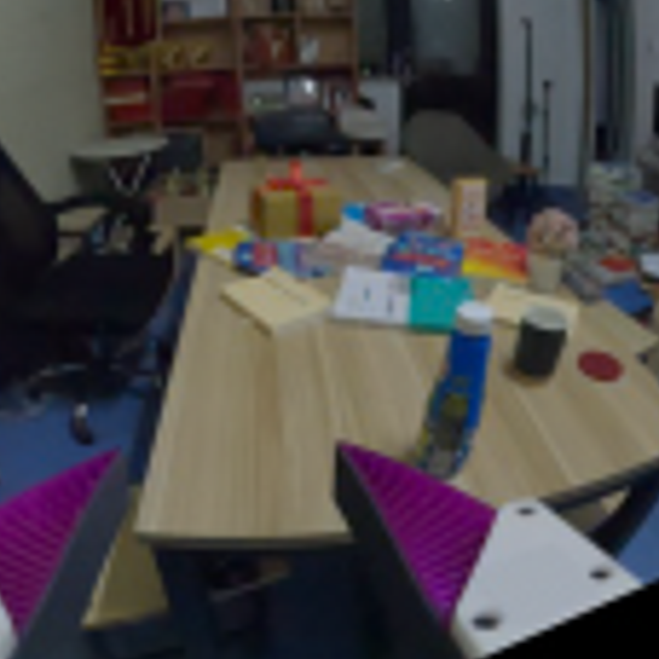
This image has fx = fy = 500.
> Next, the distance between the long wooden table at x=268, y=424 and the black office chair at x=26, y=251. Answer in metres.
about 1.43m
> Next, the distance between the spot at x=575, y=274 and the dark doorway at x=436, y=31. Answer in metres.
about 2.29m
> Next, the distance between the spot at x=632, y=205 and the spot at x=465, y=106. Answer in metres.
about 1.97m
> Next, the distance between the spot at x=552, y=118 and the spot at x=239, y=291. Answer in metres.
about 4.05m
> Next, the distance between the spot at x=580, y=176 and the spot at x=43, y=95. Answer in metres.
about 4.43m
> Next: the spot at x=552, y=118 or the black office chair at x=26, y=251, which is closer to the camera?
the black office chair at x=26, y=251
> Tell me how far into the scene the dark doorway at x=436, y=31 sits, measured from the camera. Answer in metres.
about 3.50m
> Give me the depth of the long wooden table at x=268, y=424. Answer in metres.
about 0.71m
